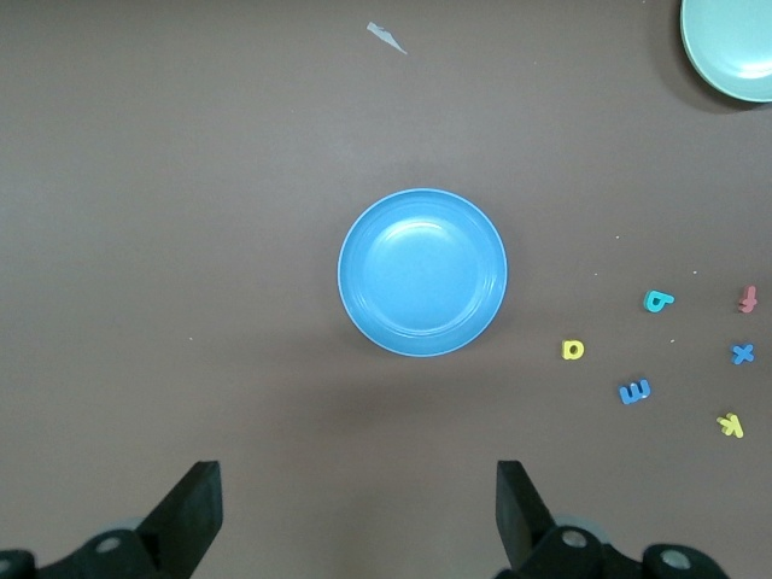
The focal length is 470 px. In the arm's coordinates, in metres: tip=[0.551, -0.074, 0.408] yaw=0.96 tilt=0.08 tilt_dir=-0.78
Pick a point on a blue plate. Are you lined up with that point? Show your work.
Blue plate: at (422, 264)
Spot straight below the gripper: (385, 289)
Gap right in the picture ≈ 0.045 m
Gap up in the picture ≈ 0.029 m
Picture right, in the arm's axes = (cos(yaw), sin(yaw)) = (cos(0.96), sin(0.96)) = (0.574, 0.819)
Picture up, in the arm's axes = (-sin(yaw), cos(yaw)) = (-0.819, 0.574)
Move = gap right * picture right + gap up * picture up = 0.045 * (0.574, 0.819) + 0.029 * (-0.819, 0.574) = (0.002, 0.054) m
Target = tip + move = (0.551, -0.074) + (0.002, 0.054) = (0.553, -0.020) m
Length of the move = sqrt(0.002^2 + 0.054^2) = 0.054 m
Lined up (within 0.02 m)? 0.054 >= 0.02, so no
